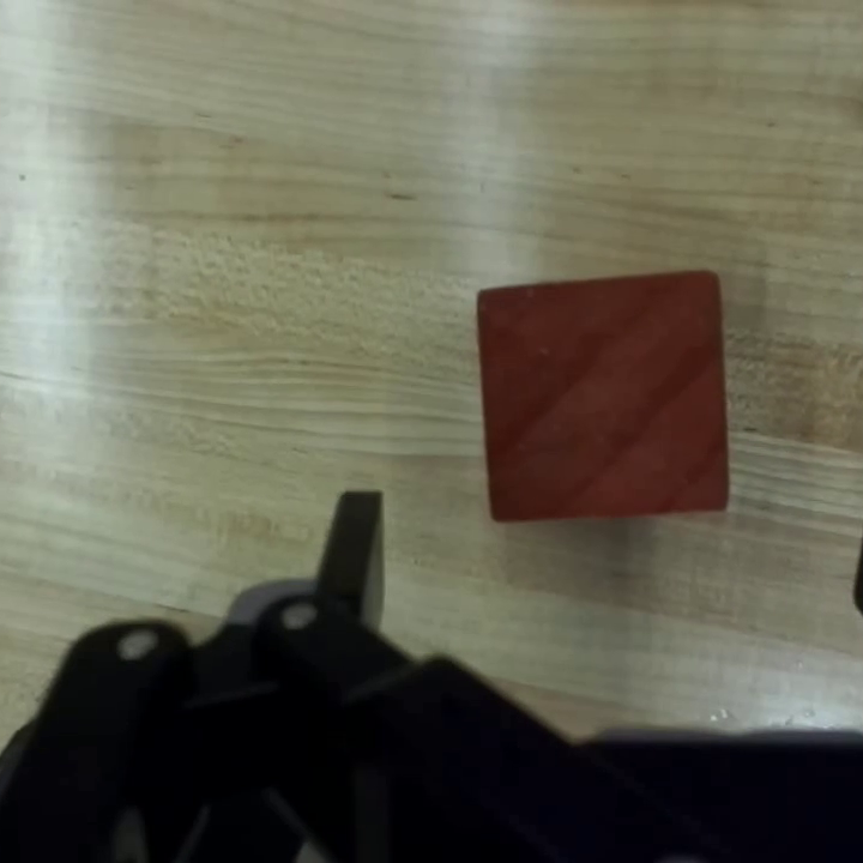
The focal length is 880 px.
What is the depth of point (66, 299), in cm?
24.2
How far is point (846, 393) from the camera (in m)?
0.224
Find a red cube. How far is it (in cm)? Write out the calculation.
Position in the image: (602, 349)
Edge pixels: (483, 405), (724, 390)
Size in the image = sqrt((724 - 483)^2 + (405 - 390)^2) = 241 px
Actual size: about 4.7 cm
Depth = focal length * actual size / size in the image = 880 * 4.7 / 241 = 17.2 cm
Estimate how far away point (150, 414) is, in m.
0.243
